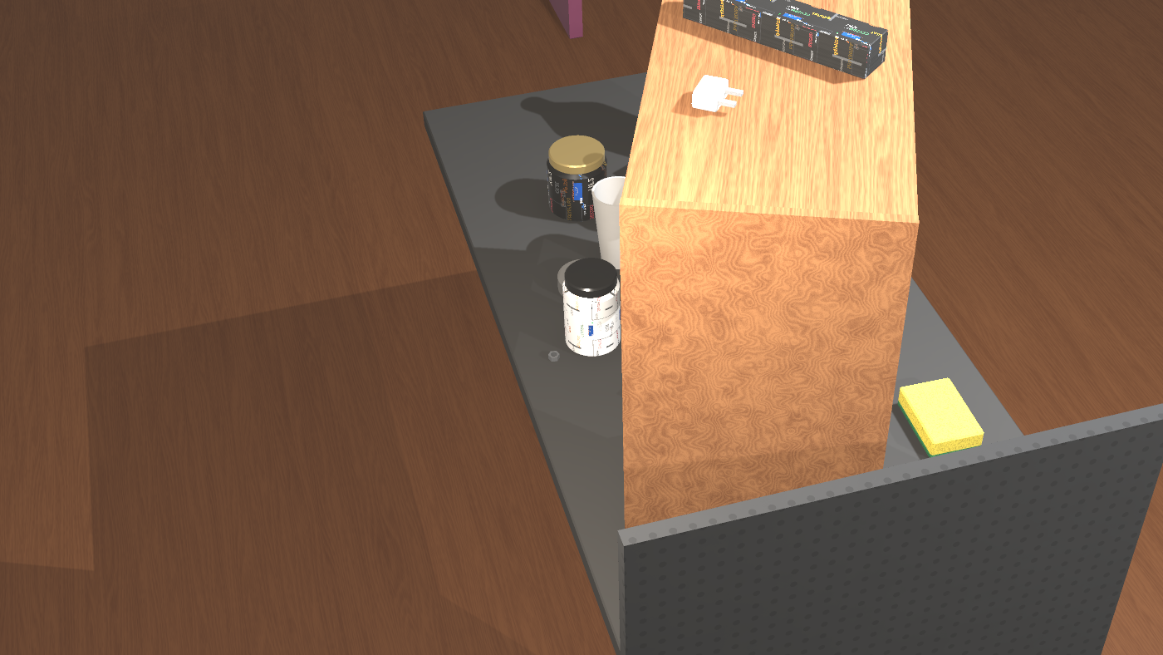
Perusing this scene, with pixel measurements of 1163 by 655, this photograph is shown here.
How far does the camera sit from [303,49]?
4.267m

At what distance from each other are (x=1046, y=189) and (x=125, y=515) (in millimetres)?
2256

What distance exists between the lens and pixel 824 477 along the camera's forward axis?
5.279 feet

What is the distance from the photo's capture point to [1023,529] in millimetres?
1547

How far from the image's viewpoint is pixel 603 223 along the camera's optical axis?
79.27 inches

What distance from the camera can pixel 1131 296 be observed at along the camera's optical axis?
131.98 inches

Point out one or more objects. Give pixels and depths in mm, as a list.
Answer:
- jar (591,307): 1871 mm
- box (797,31): 1580 mm

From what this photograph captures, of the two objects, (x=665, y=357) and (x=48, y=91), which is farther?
(x=48, y=91)

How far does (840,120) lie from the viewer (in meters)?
1.506

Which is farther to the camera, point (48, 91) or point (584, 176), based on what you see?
point (48, 91)

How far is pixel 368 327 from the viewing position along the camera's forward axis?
3.352 meters

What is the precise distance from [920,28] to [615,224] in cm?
252.3

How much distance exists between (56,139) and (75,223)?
397 millimetres

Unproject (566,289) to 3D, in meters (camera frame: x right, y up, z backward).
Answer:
(-0.019, 0.047, -1.885)

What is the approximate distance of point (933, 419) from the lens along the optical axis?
178.9cm

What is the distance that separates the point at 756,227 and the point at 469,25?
307.6 centimetres

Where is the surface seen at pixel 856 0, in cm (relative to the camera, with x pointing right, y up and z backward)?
(30.7, 36.6, -168.5)

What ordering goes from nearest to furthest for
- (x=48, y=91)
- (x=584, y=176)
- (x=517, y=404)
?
1. (x=584, y=176)
2. (x=517, y=404)
3. (x=48, y=91)
